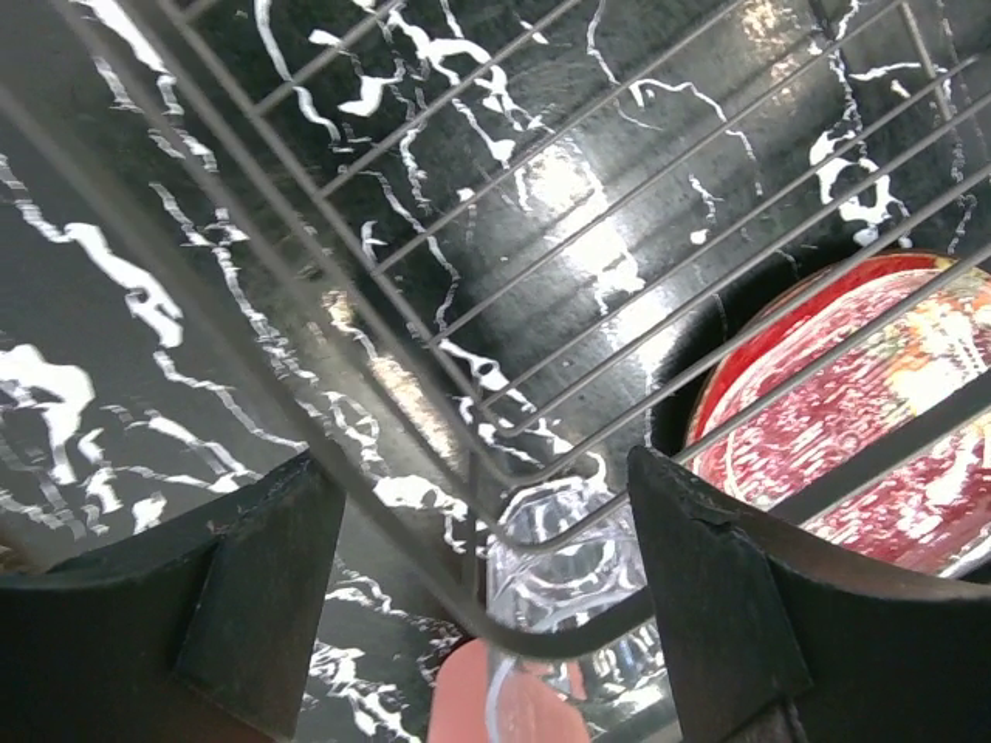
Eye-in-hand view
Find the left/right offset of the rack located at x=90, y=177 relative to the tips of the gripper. 13.9 centimetres to the left or so.
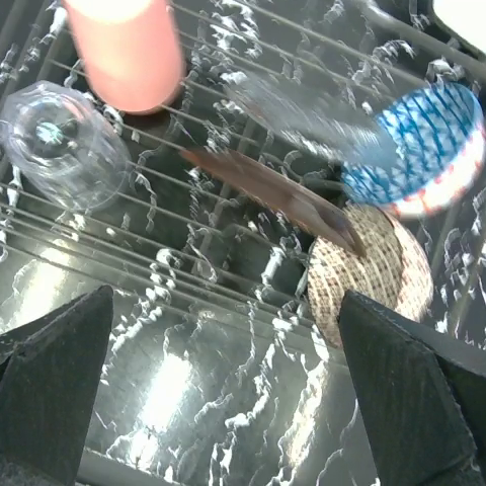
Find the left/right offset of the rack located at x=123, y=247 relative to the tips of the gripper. 9.6 centimetres to the left or so.
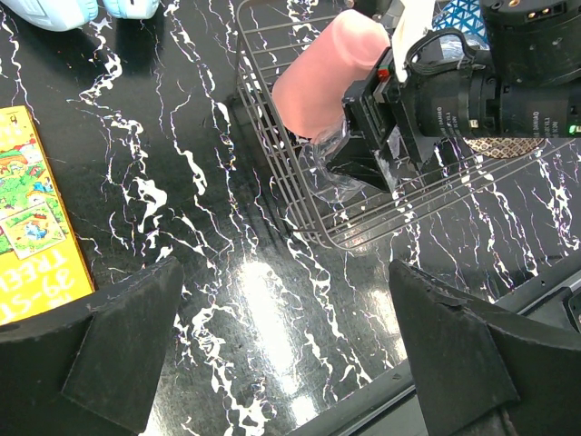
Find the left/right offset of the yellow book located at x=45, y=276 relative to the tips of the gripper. 21.5 centimetres to the left or so.
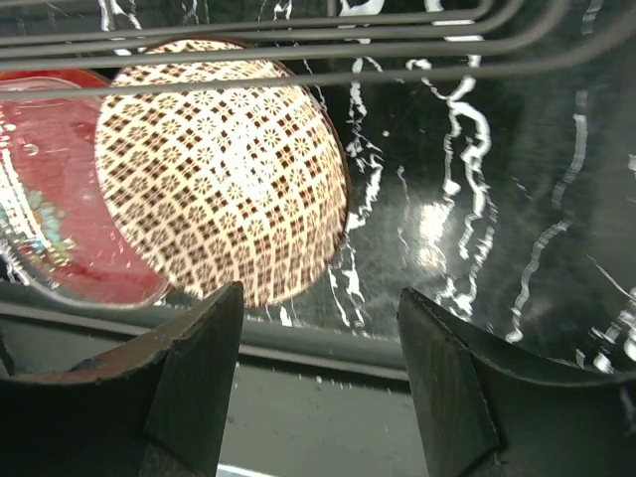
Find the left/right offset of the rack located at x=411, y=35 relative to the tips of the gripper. 4.3 centimetres to the right or so.
